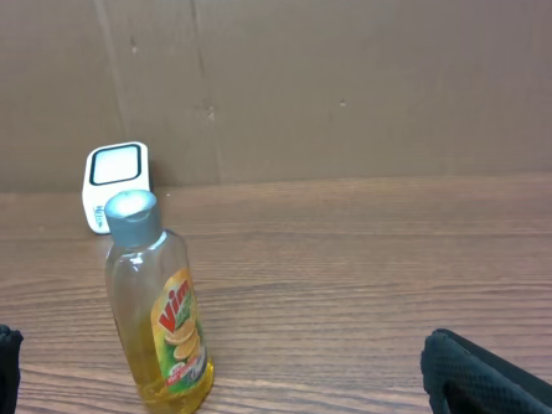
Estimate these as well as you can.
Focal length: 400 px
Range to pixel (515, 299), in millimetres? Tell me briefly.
Pixel (515, 299) sits 371 mm from the camera.
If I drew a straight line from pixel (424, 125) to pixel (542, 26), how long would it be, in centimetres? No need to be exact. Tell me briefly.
The segment joining pixel (424, 125) and pixel (542, 26) has a length of 17 cm.
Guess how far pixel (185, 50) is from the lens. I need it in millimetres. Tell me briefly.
The z-distance from the camera to pixel (185, 50) is 562 mm.
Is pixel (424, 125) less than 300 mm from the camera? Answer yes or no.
No
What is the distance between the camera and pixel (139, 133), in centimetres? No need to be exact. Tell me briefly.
The camera is separated from pixel (139, 133) by 63 cm.
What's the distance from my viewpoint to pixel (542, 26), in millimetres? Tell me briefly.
The distance between the lens and pixel (542, 26) is 512 mm.
